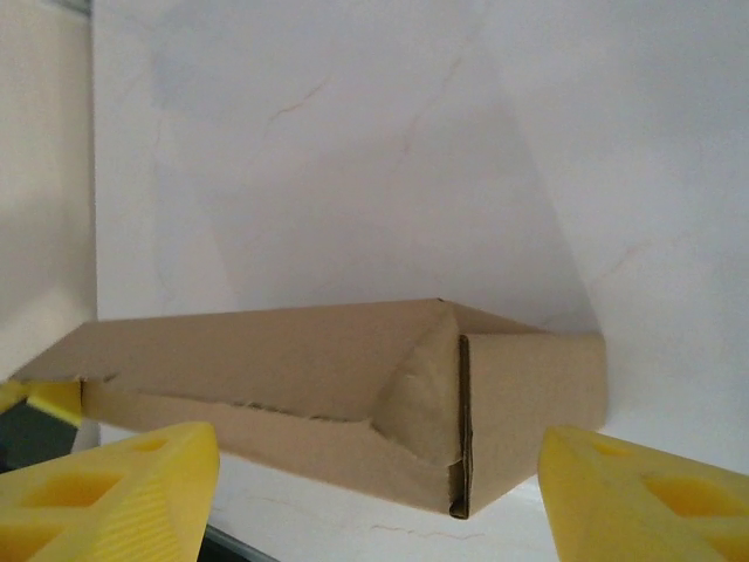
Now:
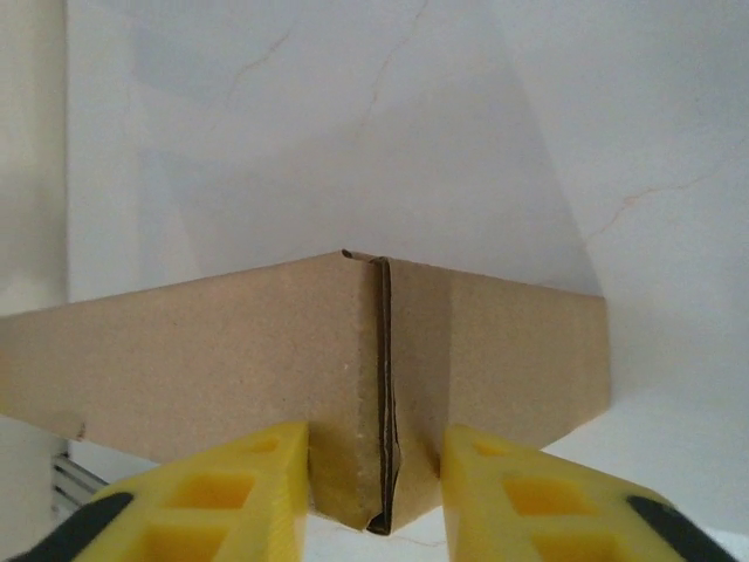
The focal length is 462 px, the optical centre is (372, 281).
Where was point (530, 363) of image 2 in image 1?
[551, 395]
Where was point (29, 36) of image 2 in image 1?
[58, 66]
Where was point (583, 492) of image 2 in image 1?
on the gripper
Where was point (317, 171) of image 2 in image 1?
[350, 212]
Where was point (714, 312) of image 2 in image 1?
[691, 348]
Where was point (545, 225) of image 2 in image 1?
[555, 272]
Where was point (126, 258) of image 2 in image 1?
[158, 278]
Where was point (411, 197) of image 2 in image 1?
[437, 241]
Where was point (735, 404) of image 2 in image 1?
[707, 422]
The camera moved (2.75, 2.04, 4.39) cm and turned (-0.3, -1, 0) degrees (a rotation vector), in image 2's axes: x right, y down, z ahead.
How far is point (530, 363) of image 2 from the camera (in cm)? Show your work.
In image 1: (551, 395)
Lens distortion: small
Corrected for the turn = (551, 395) rotated by (0.3, 1, 0) degrees = (560, 393)
Shift in x = 560 - 530 = 30 px
Pixels from centre = 560 - 372 = 188 px
Depth = (focal length * move right - pixels from centre * move ahead) / shift = (462 * 2.75 - 188 * 4.39) / 30 = (1270.5 - 825.32) / 30 = 445.18 / 30 = 14.8 cm
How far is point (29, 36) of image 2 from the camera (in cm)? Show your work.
In image 1: (58, 66)
Lens distortion: small
Corrected for the turn = (58, 66) rotated by (0.3, 1, 0) degrees = (69, 66)
Shift in x = 69 - 29 = 40 px
Pixels from centre = 69 - 372 = -303 px
Depth = (focal length * move right - pixels from centre * move ahead) / shift = (462 * 2.75 - (-303) * 4.39) / 40 = (1270.5 - (-1330.17)) / 40 = 2600.67 / 40 = 65.0 cm
